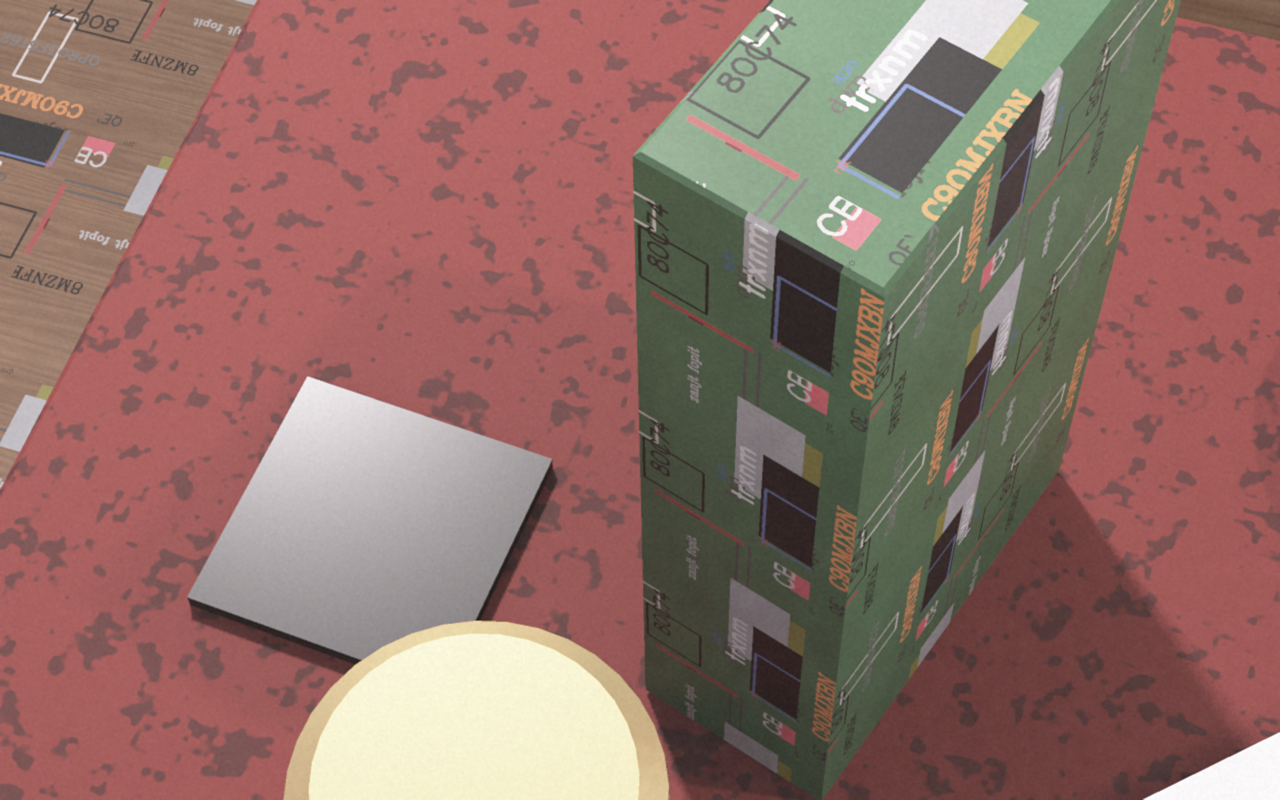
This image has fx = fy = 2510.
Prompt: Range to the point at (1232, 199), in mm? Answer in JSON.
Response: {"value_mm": 557}

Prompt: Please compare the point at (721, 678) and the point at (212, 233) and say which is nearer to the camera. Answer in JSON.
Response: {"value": "point at (721, 678)"}

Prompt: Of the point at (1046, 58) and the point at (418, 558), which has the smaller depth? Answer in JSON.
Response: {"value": "point at (1046, 58)"}

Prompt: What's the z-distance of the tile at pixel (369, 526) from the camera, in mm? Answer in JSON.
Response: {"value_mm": 512}

